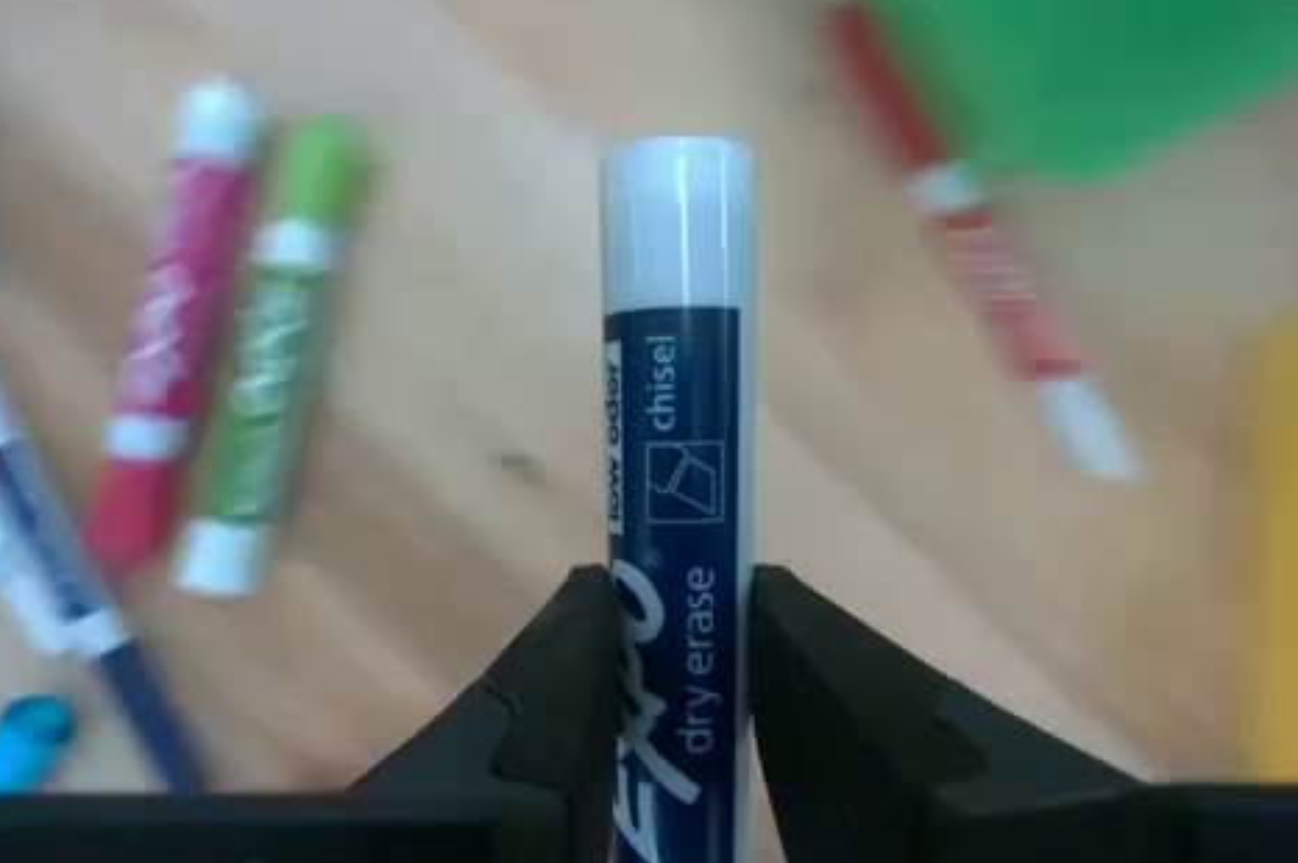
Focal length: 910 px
(1) The pink marker near column 179, row 321 stays put; if you carried the red marker near column 990, row 271 there, would you move it right or left across the image?
Solution: Left
(2) In the wrist camera image, does the green marker near column 252, row 438 need to be moved right or left to be at the red marker near column 990, row 271?
Solution: Right
(3) Looking at the picture, would you say the pink marker near column 179, row 321 is left or right of the dark blue label near column 667, row 343?
Solution: Left
